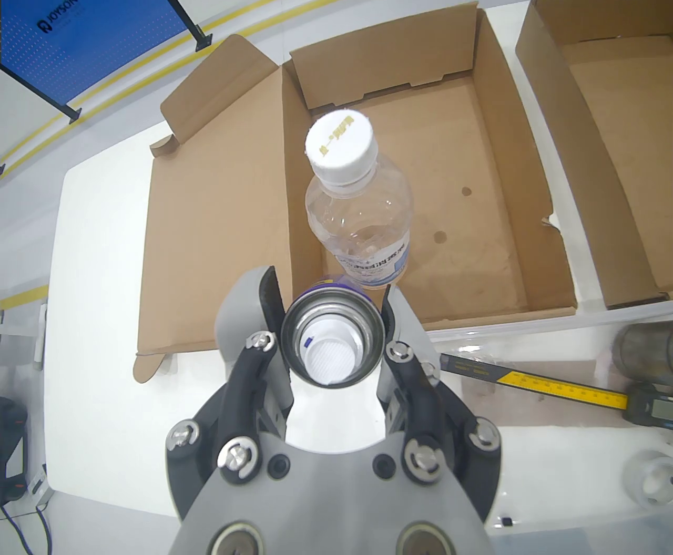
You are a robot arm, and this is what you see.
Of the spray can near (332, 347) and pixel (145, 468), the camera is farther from pixel (145, 468).
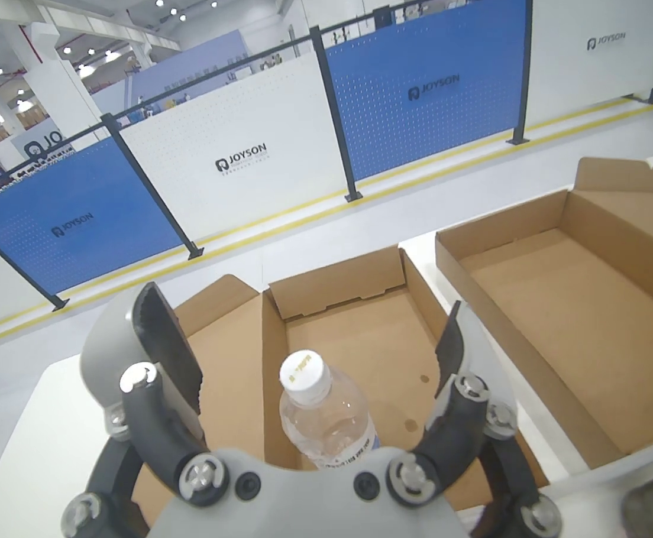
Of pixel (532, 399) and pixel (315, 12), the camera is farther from pixel (315, 12).
